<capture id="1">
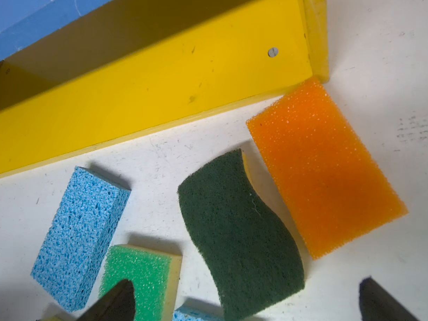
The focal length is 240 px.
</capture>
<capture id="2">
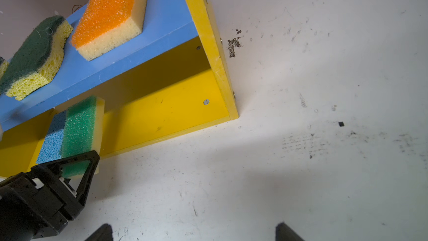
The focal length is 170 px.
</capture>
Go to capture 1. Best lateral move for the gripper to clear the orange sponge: left.
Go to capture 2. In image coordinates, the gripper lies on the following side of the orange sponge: right.
